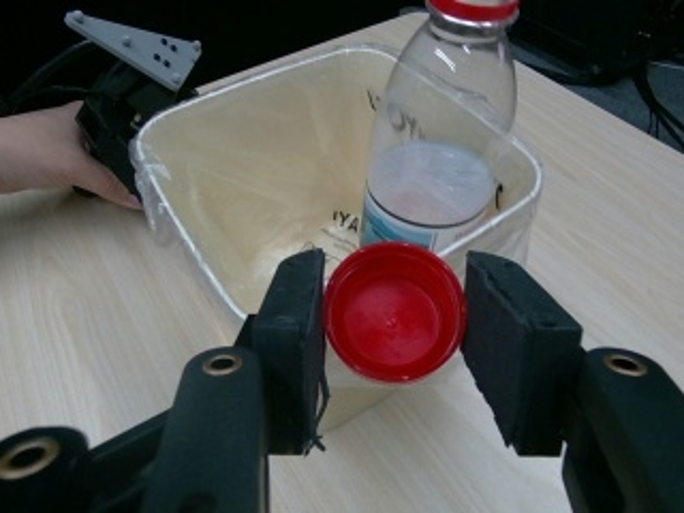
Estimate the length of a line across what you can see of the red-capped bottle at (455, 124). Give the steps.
Actual size ~ 5.6 cm
Endpoints: (375, 115), (509, 130)
Size in pixels = sqrt((509 - 375)**2 + (130 - 115)**2) = 135 px
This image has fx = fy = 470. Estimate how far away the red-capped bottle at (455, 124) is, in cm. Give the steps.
Distance from the camera = focal length * actual size / size in pixels = 470 * 5.6 / 135 = 19.5 cm
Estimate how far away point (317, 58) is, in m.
0.277
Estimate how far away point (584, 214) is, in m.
0.392
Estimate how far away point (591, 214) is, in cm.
39.2
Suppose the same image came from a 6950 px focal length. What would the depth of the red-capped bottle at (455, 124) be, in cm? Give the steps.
Distance from the camera = focal length * actual size / size in pixels = 6950 * 5.6 / 135 = 288.3 cm
